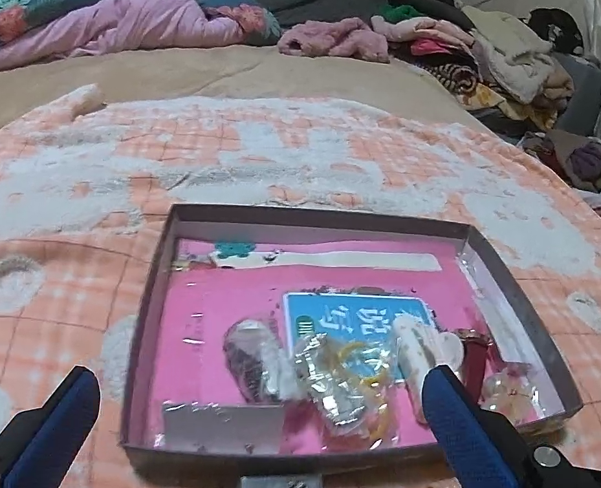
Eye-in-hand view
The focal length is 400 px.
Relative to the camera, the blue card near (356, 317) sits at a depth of 30 cm.
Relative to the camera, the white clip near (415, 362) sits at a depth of 25 cm.
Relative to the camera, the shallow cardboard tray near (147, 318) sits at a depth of 24 cm.
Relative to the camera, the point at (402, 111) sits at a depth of 85 cm.
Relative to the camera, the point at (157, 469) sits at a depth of 18 cm.
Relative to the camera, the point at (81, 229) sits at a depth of 34 cm.
